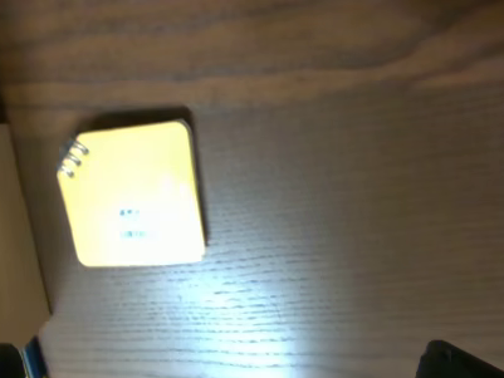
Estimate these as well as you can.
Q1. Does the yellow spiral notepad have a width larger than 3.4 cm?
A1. yes

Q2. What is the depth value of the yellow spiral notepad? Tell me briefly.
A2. Approximately 22.6 cm.

